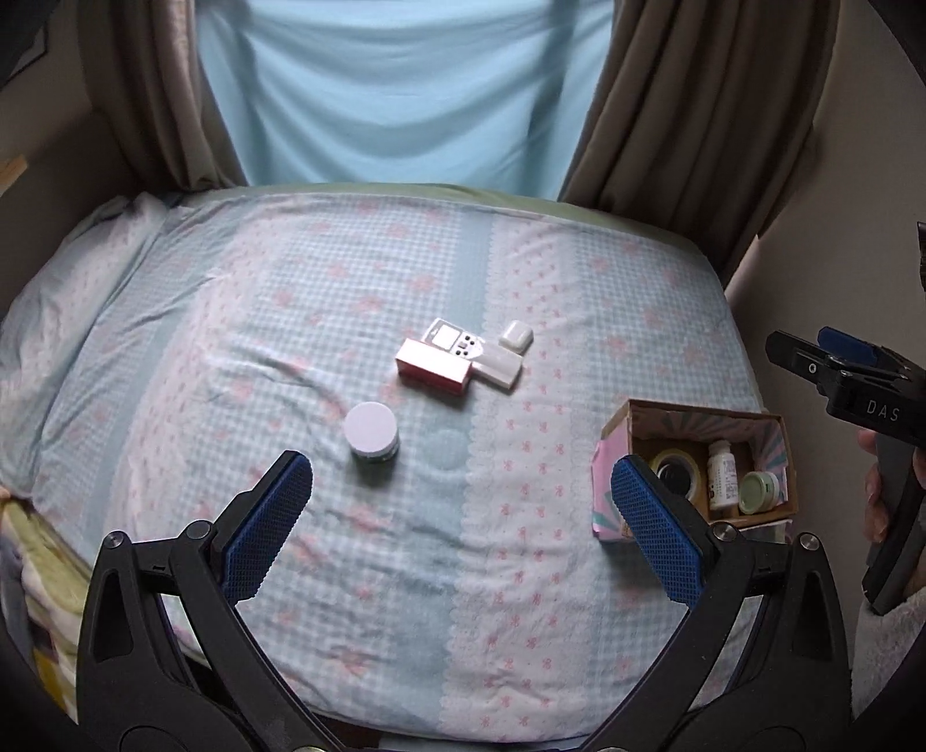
**Question:** If only the left half of the picture were blacked out, would the tape roll be mostly blacked out too?
**Answer:** No.

**Question:** To separate the white-lidded jar from the tape roll by inserting the gripper between them, on which side of the white-lidded jar does it enter in the image, right or left?
**Answer:** Right.

**Question:** A curtain drawn sideways across the camera's view hides the white bottle at (x=722, y=473) sooner than the white-lidded jar. Was it drawn from the right or left?
**Answer:** Right.

**Question:** Sweeping your gaze down the frame from its upper edge, which would you notice first, the white remote or the white bottle at (x=722, y=473)?
**Answer:** The white remote.

